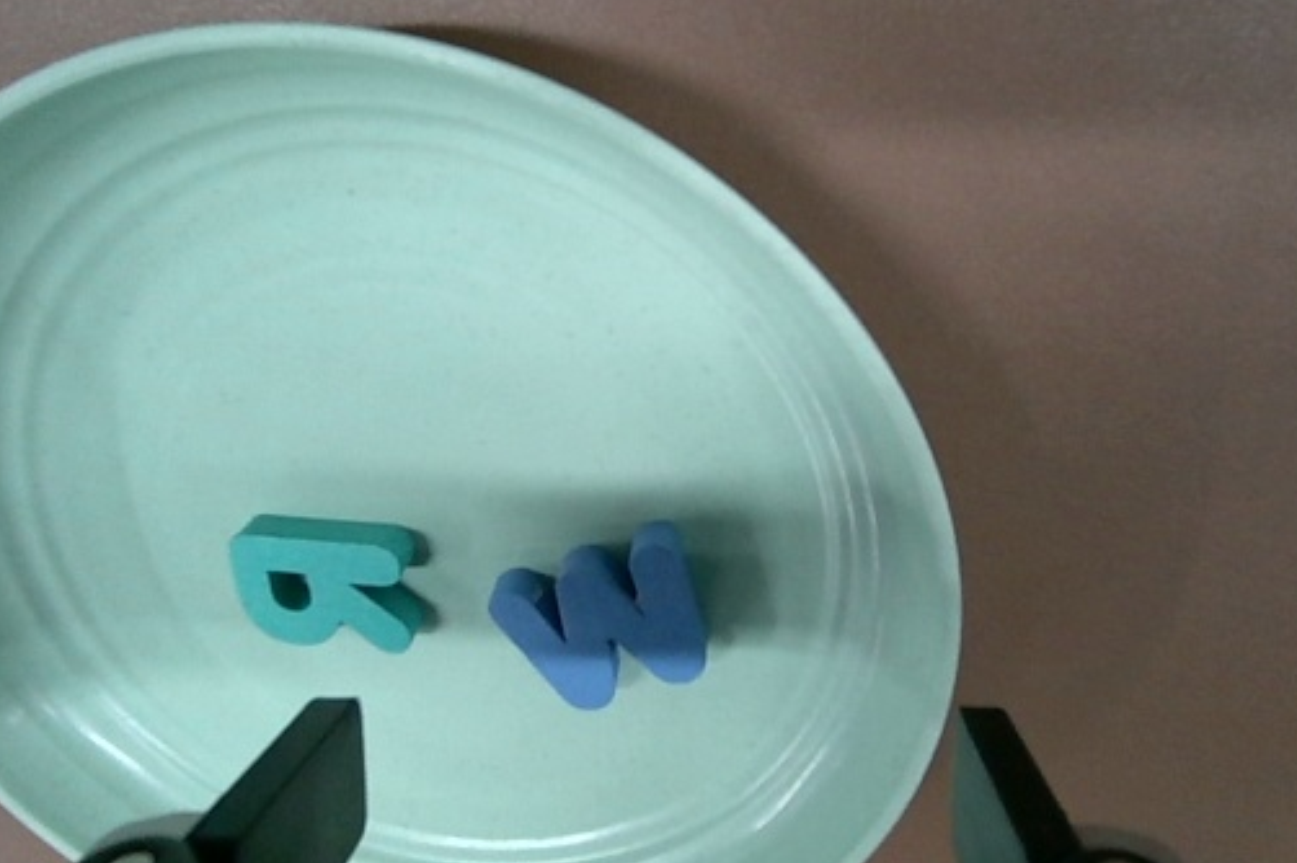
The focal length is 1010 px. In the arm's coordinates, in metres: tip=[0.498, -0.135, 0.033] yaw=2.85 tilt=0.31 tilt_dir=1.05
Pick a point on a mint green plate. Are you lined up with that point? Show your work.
Mint green plate: pixel (226, 275)
Where the gripper would land: (678, 653)
Gap right in the picture ≈ -0.079 m
Gap up in the picture ≈ 0.071 m
Picture right, in the arm's axes = (cos(yaw), sin(yaw)) = (cos(2.85), sin(2.85)) = (-0.958, 0.287)
Picture up, in the arm's axes = (-sin(yaw), cos(yaw)) = (-0.287, -0.958)
Move = gap right × picture right + gap up × picture up = -0.079 × (-0.958, 0.287) + 0.071 × (-0.287, -0.958) = (0.055, -0.091) m
Target = tip + move = (0.498, -0.135) + (0.055, -0.091) = (0.553, -0.226) m
Length of the move = √(0.055² + (-0.091)²) = 0.106 m
Lined up (within 0.02 m)? 0.106 ≥ 0.02, so no
